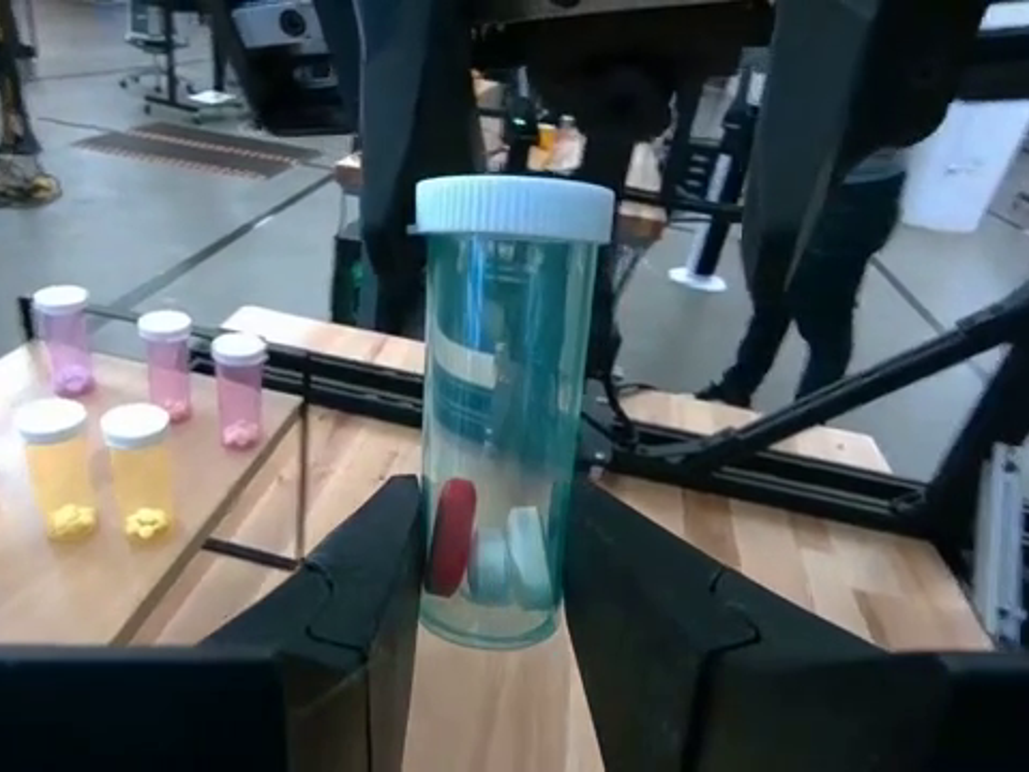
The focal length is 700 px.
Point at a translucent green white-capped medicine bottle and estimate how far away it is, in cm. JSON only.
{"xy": [498, 408], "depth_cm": 9.1}
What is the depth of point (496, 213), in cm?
8.5
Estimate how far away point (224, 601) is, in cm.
47.4
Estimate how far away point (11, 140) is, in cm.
365.7
